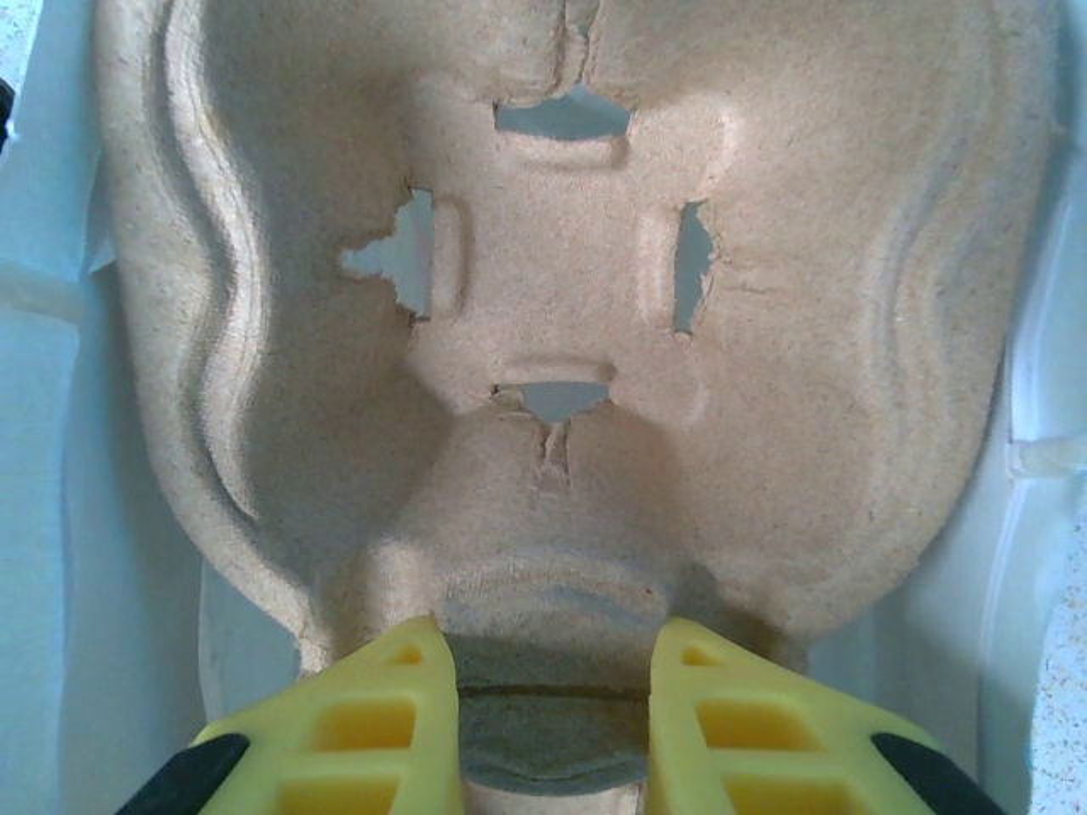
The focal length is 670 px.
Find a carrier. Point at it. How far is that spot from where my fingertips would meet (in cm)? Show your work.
Where the fingertips would meet: pixel (555, 661), depth ~ 9.3 cm
Carrier: pixel (559, 255), depth ~ 10.9 cm
Ahead = object depth - fingertip depth = 10.9 - 9.3 = 1.6 cm
Right of the fingertips ~ 0.1 cm
Down from the fingertips ~ -6.1 cm
Total distance = sqrt(ahead**2 + right**2 + down**2) = sqrt(1.6**2 + 0.1**2 + (-6.1)**2) = 6.3 cm
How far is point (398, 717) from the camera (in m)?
0.071
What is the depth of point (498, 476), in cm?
10.1
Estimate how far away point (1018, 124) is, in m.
0.071
